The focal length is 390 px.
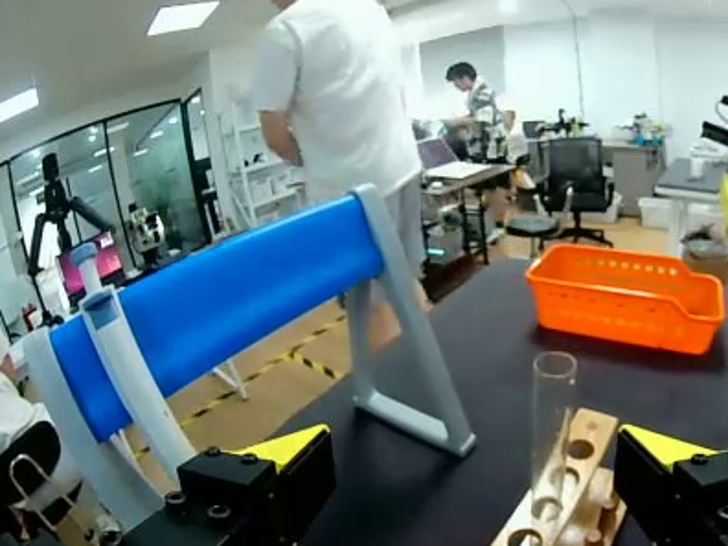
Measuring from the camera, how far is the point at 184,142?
17.096 ft

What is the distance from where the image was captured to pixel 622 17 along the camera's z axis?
10.734 ft

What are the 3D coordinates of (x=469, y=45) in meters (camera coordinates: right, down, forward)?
(1.387, -3.512, 5.089)

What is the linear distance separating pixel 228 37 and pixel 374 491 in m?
4.88

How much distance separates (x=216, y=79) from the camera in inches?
163.27

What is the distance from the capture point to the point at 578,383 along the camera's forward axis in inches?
16.20

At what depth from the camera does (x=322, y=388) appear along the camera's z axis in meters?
1.79

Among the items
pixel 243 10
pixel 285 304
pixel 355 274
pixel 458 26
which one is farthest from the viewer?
pixel 458 26

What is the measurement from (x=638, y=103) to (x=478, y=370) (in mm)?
4916

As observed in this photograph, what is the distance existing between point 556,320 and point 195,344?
484 mm

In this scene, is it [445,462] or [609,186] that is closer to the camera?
[445,462]

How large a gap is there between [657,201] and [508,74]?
311.4cm

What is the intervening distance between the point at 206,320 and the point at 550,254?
1.757 ft

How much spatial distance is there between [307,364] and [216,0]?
3134 millimetres

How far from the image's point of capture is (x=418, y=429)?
0.40 m

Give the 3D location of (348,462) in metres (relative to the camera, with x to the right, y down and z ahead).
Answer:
(-0.027, 0.205, 0.396)

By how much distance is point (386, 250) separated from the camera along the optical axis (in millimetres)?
330

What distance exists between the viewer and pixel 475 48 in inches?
198.95

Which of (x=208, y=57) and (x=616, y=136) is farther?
(x=208, y=57)

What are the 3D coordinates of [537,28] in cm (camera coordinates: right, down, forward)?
(215.0, -347.6, 426.8)

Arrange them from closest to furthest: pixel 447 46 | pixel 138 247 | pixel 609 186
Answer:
pixel 138 247 → pixel 609 186 → pixel 447 46

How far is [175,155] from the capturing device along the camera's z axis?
16.993ft

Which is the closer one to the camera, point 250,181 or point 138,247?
point 138,247
